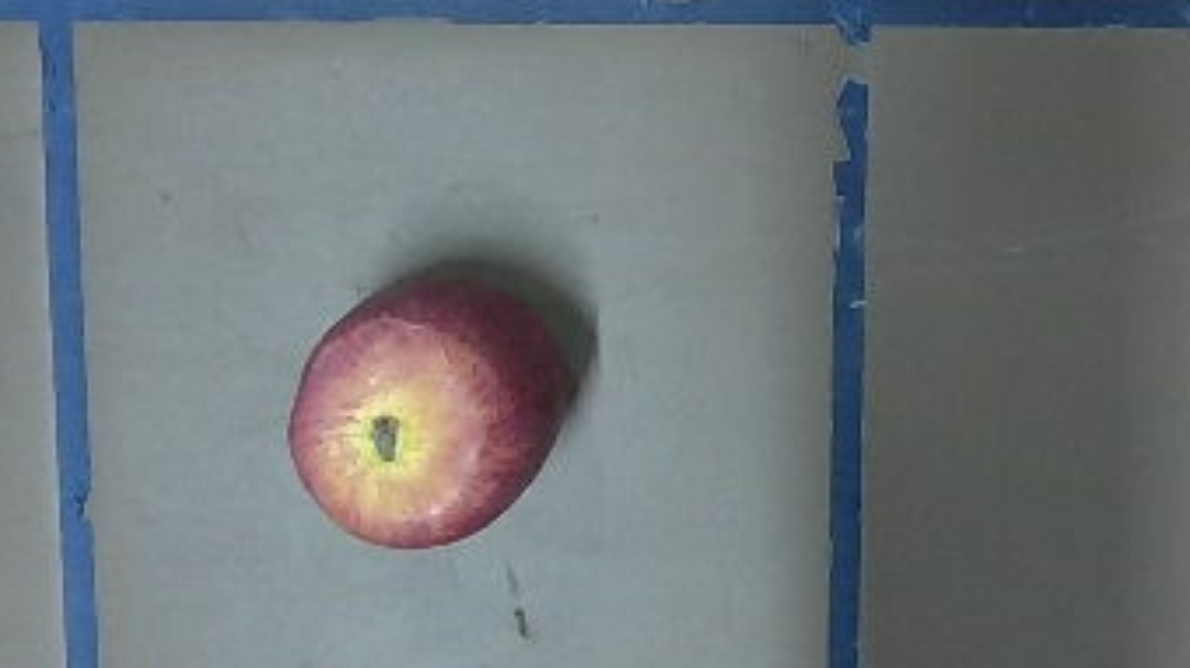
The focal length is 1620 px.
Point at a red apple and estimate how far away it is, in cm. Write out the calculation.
Pixel: (435, 389)
Edge pixels: (326, 511), (531, 306)
Span in pixels = √((531 − 326)² + (511 − 306)²) = 290 px
Real span ≈ 8.2 cm
Depth = focal length × real span / span in pixels = 1620 × 8.2 / 290 = 45.8 cm
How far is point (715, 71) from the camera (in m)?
0.491
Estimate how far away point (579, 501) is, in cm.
50.7
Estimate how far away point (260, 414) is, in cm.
50.1
